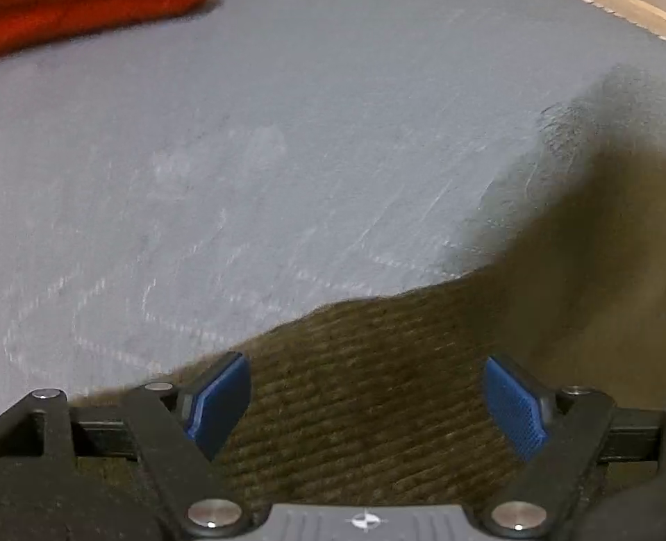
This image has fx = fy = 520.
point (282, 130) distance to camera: 0.490 metres
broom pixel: no broom in view
